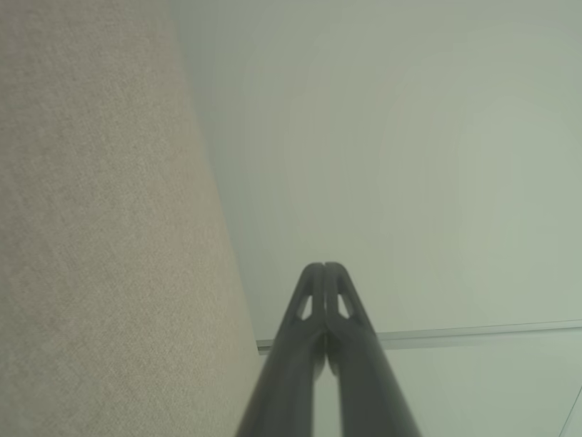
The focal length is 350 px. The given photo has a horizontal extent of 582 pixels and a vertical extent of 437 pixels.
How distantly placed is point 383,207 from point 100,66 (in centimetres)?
64.3

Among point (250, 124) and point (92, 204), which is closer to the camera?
point (92, 204)

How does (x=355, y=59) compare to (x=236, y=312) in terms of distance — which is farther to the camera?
(x=355, y=59)

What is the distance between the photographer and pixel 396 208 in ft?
2.562

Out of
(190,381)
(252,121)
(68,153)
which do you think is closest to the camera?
(68,153)

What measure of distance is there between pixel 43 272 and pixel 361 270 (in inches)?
29.64

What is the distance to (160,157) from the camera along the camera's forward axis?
303mm

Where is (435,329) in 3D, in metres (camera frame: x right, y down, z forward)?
(0.400, 0.307, 0.906)

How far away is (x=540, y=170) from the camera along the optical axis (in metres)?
0.687

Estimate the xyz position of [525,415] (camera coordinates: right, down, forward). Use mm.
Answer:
(780, 653, 1014)

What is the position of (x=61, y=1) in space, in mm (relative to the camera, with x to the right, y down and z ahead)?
(-126, -119, 210)

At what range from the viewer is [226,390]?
0.380 meters

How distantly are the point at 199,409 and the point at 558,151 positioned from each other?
2.589 feet

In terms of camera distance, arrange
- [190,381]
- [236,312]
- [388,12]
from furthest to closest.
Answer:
[388,12]
[236,312]
[190,381]

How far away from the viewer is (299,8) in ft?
2.143

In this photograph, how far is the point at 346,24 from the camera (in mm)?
653

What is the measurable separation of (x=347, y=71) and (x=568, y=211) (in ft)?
1.891

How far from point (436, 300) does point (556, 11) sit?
2.140ft

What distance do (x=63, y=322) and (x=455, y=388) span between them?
1134mm

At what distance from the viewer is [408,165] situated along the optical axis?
0.737 meters

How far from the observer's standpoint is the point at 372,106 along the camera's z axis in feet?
2.306

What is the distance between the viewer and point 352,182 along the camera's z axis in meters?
0.771

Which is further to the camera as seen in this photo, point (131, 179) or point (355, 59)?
point (355, 59)
